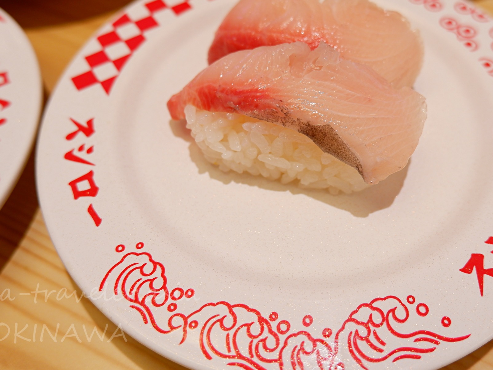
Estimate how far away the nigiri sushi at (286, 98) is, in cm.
13.4
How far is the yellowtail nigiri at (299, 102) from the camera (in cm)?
13.4
